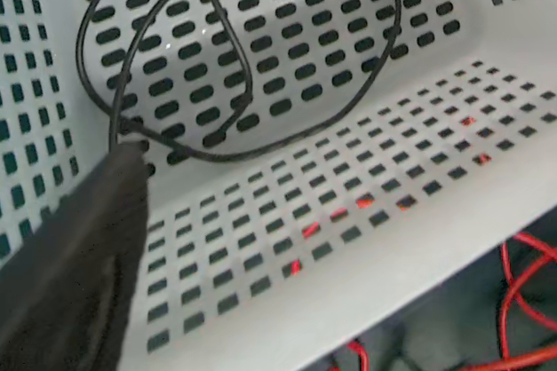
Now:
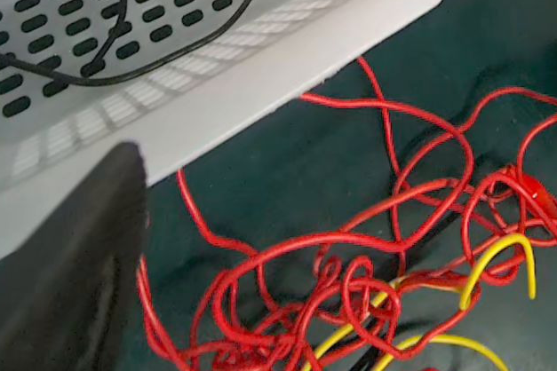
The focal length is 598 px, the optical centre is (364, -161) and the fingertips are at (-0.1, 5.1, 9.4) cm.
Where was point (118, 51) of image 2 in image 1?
[239, 123]
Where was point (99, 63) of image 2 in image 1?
[220, 135]
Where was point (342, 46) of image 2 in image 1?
[497, 224]
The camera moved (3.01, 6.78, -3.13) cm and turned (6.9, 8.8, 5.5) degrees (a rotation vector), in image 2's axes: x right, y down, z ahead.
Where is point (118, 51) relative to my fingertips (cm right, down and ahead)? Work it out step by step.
In image 1: (239, 123)
Lens distortion: small
Corrected for the turn = (239, 123) rotated by (-6.9, -8.8, -5.5) degrees = (162, 249)
Parallax in y = 249 − 51 = 198 px
Pixels from centre = 249 − (-161) = 410 px
Depth = (focal length × move down − pixels from centre × move ahead) / parallax = (598 × 6.78 − 410 × (-3.13)) / 198 = (4054.44 − (-1283.3)) / 198 = 5337.74 / 198 = 27.0 cm
Right of the camera ≈ -11.1 cm
Down from the camera ≈ 8.9 cm
Offset = (right, down, depth) − fingertips = (-11.1, 8.9, 27.0) − (-0.1, 5.1, 9.4) = (-11.0, 3.8, 17.6) cm
Is that point where the fingertips would close? no
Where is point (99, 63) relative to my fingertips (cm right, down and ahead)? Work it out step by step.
In image 1: (220, 135)
Lens distortion: small
Corrected for the turn = (220, 135) rotated by (-6.9, -8.8, -5.5) degrees = (140, 268)
Parallax in y = 268 − 63 = 205 px
Pixels from centre = 268 − (-161) = 429 px
Depth = (focal length × move down − pixels from centre × move ahead) / parallax = (598 × 6.78 − 429 × (-3.13)) / 205 = (4054.44 − (-1342.77)) / 205 = 5397.21 / 205 = 26.3 cm
Right of the camera ≈ -11.7 cm
Down from the camera ≈ 9.2 cm
Offset = (right, down, depth) − fingertips = (-11.7, 9.2, 26.3) − (-0.1, 5.1, 9.4) = (-11.6, 4.1, 16.9) cm
Is that point where the fingertips would close? no
